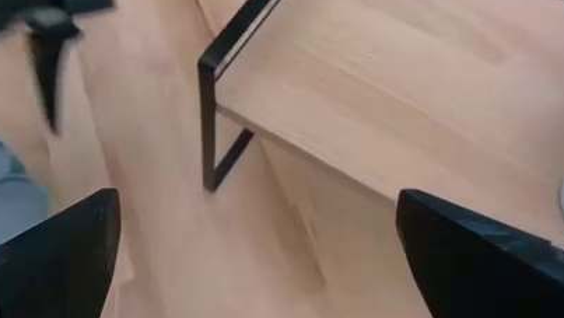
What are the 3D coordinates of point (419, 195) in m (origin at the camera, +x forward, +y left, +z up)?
(0.106, -0.030, -0.008)

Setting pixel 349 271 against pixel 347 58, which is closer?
pixel 347 58

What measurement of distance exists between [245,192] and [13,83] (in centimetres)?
25.3

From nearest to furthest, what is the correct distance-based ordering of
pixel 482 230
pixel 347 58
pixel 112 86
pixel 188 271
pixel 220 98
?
pixel 482 230, pixel 220 98, pixel 347 58, pixel 188 271, pixel 112 86

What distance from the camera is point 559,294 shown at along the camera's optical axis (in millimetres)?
69

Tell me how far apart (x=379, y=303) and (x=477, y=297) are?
0.303 m

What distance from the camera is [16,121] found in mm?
394

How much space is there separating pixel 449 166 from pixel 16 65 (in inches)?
15.83

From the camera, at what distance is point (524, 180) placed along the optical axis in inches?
10.33

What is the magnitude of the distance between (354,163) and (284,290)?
0.510ft

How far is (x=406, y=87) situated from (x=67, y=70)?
0.323 meters

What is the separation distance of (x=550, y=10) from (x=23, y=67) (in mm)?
448

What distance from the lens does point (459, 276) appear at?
0.090 meters

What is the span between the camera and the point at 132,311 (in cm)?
34.4

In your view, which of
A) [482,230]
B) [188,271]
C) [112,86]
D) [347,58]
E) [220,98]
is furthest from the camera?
[112,86]

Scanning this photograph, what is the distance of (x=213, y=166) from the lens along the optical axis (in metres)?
0.336

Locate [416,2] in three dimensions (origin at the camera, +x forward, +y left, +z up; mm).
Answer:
(310, -89, 106)

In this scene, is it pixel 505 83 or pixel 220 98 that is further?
pixel 505 83

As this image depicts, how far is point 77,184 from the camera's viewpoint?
0.378 meters

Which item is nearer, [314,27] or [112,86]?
[314,27]

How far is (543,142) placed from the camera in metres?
0.274

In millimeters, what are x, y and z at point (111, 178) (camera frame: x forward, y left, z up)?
(385, 151, -17)

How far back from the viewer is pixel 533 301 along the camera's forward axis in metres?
0.074
